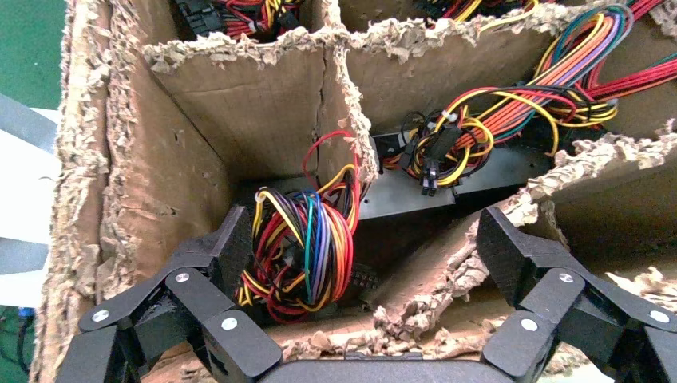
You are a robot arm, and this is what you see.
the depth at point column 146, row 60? 17.1 cm.
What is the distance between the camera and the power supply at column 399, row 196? 26.2 cm.
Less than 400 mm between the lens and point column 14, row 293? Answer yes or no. No.
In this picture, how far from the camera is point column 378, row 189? 26.3 cm.
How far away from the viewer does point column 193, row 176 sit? 23.1 cm.
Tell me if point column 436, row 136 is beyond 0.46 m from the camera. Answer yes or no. No.
